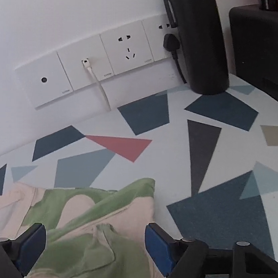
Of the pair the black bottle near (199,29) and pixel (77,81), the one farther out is pixel (77,81).
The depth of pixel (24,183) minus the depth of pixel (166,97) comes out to -113 millimeters.
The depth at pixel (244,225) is 237 millimeters.
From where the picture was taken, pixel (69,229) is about 265 millimeters away.
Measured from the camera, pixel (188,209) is 272 millimeters away.
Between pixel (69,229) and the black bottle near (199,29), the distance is 371 millimeters.
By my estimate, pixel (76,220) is 275 millimeters from the camera.
